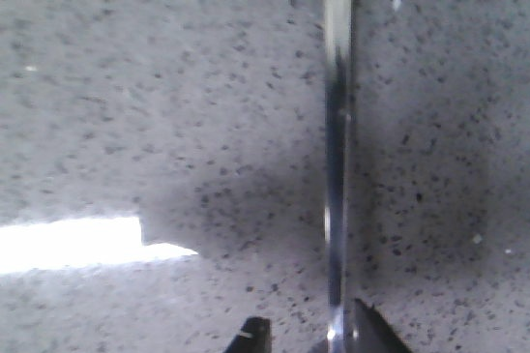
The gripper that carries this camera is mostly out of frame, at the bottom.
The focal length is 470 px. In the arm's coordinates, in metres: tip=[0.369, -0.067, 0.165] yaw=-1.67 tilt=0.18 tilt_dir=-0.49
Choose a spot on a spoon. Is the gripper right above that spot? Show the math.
Spoon: pixel (336, 193)
Where the gripper would land: (306, 281)
Gap right in the image ≈ 0.011 m
Gap up in the image ≈ 0.031 m
Image right, in the arm's axes = (cos(yaw), sin(yaw)) = (cos(-1.67), sin(-1.67)) = (-0.099, -0.995)
Image up, in the arm's axes = (-sin(yaw), cos(yaw)) = (0.995, -0.099)
Move = gap right × image right + gap up × image up = 0.011 × (-0.099, -0.995) + 0.031 × (0.995, -0.099) = (0.030, -0.014) m
New position = tip + move = (0.369, -0.067) + (0.030, -0.014) = (0.399, -0.081) m
Distance to move = √(0.030² + (-0.014)²) = 0.033 m
Lined up (within 0.02 m)? 0.033 ≥ 0.02, so no
